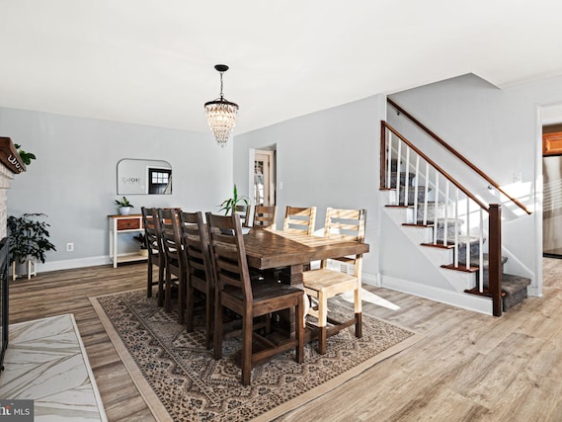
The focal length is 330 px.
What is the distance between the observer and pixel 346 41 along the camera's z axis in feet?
8.72

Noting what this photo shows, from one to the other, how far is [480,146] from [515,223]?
3.34 feet

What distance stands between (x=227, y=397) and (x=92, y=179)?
4.63m

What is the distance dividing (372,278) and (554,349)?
1953mm

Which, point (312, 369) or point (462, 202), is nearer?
point (312, 369)

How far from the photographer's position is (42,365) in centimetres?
221

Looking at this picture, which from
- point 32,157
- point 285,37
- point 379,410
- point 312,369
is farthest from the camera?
point 32,157

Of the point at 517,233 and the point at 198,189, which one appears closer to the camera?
the point at 517,233

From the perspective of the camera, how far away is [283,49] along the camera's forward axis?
9.29 feet

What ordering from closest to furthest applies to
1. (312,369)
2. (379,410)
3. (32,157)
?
1. (379,410)
2. (312,369)
3. (32,157)

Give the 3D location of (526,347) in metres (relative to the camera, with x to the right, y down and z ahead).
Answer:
(1.80, 1.00, 2.43)

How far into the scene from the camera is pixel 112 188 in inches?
214

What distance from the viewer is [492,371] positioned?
6.89 ft

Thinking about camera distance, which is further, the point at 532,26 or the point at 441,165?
the point at 441,165

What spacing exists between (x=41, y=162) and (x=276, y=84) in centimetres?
369

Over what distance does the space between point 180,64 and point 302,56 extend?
1.16 metres

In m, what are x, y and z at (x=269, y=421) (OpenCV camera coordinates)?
(-0.06, 1.03, 1.63)

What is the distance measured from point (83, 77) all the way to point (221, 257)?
2.73m

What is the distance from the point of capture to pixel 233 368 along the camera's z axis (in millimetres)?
2122

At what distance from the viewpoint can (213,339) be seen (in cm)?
237

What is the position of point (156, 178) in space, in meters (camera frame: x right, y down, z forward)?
(-2.20, -0.58, 5.85)

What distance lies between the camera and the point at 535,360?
2.24m

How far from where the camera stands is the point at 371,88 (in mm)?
3859
